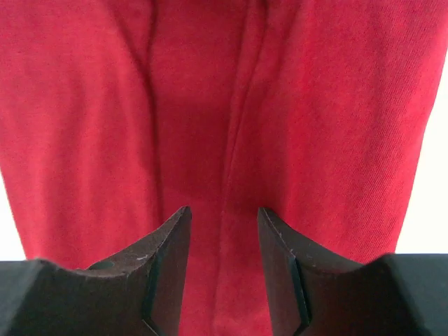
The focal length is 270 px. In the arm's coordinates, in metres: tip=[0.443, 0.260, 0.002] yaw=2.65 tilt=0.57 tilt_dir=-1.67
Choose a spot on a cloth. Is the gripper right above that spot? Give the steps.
Cloth: at (145, 108)
Spot straight below the gripper: (226, 203)
Gap right in the picture ≈ -0.047 m
Gap up in the picture ≈ 0.054 m
Picture right, in the arm's axes = (cos(yaw), sin(yaw)) = (cos(2.65), sin(2.65)) = (-0.882, 0.472)
Picture up, in the arm's axes = (-sin(yaw), cos(yaw)) = (-0.472, -0.882)
Move = gap right × picture right + gap up × picture up = -0.047 × (-0.882, 0.472) + 0.054 × (-0.472, -0.882) = (0.016, -0.070) m
Target = tip + move = (0.443, 0.260) + (0.016, -0.070) = (0.459, 0.190) m
Length of the move = √(0.016² + (-0.070)²) = 0.072 m
Lined up (within 0.02 m)? 0.072 ≥ 0.02, so no
